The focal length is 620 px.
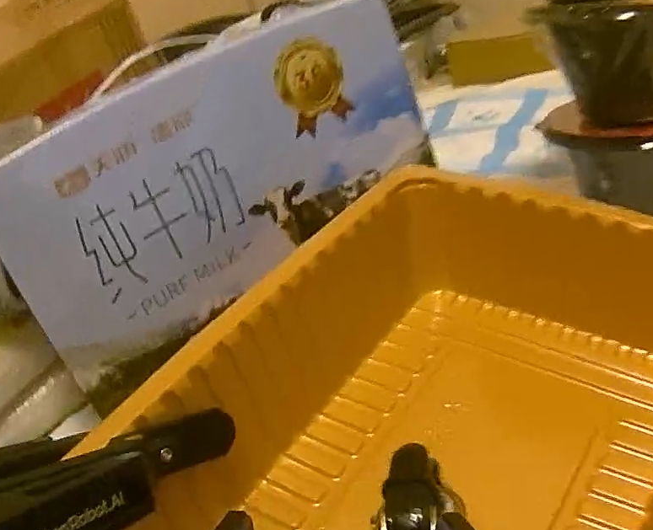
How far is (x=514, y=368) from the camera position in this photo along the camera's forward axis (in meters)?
0.301

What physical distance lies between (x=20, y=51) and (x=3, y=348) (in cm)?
53.3

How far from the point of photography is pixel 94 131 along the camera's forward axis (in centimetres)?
30.5

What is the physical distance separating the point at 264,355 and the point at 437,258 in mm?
131

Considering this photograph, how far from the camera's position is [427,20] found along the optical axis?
1.010 metres

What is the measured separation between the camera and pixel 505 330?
0.326 meters

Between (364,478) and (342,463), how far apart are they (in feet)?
0.045

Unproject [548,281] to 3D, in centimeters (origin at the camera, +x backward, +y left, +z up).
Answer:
(-32.2, -11.8, -0.6)

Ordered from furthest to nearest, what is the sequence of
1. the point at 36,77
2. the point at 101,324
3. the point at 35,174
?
the point at 36,77 > the point at 101,324 > the point at 35,174

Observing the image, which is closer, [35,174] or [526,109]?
[35,174]

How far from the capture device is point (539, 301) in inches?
12.89

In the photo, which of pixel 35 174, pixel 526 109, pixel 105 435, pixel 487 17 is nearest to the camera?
pixel 105 435

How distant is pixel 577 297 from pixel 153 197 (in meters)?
0.229

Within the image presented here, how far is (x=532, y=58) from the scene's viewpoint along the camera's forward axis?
825mm

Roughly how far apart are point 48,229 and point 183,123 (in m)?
0.090

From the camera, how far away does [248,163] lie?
0.353 meters

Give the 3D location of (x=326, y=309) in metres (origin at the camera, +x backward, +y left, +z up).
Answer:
(-0.305, 0.000, -0.022)

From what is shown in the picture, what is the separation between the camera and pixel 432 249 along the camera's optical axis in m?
0.357

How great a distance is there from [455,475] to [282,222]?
184 millimetres

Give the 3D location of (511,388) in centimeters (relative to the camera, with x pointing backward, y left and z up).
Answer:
(-29.1, -8.9, -5.8)

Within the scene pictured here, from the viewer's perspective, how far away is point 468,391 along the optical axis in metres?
0.292

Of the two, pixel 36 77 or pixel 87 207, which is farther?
pixel 36 77
